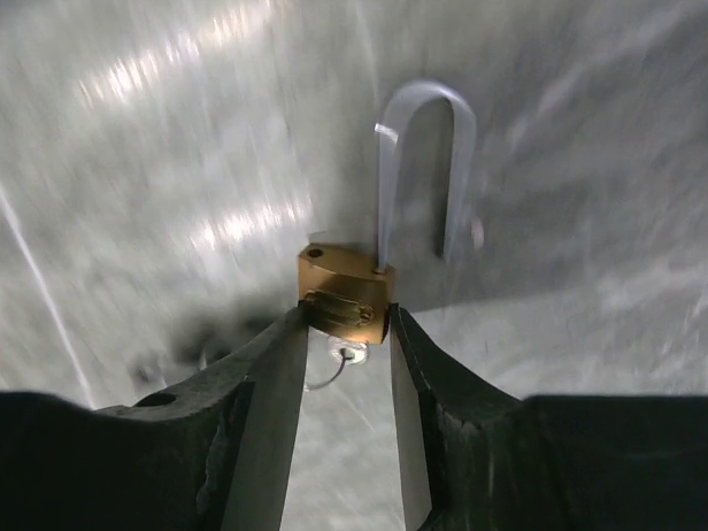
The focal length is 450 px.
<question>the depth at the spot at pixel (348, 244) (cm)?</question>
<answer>14.3</answer>
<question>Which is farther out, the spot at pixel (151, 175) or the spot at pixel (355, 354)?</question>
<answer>spot at pixel (355, 354)</answer>
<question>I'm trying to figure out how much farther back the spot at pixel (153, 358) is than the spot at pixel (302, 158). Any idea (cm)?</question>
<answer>5.5</answer>
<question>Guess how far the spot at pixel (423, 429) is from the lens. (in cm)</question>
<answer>6.2</answer>
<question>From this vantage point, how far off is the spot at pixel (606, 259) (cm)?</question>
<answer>13.5</answer>
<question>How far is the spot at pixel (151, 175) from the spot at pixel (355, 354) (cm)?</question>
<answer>9.2</answer>
